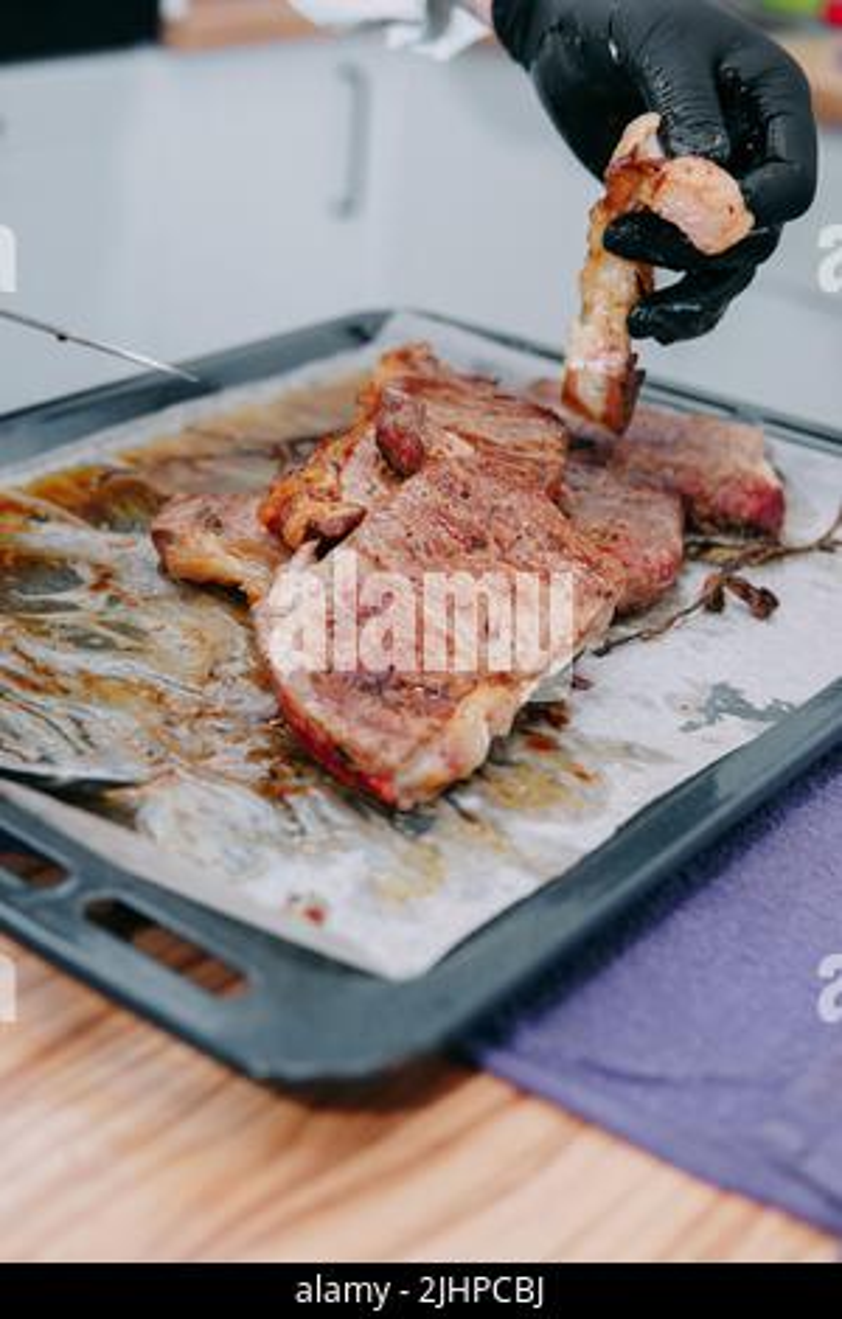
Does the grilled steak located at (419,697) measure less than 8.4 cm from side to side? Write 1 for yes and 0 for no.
0
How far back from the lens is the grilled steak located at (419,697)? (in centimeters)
100 cm
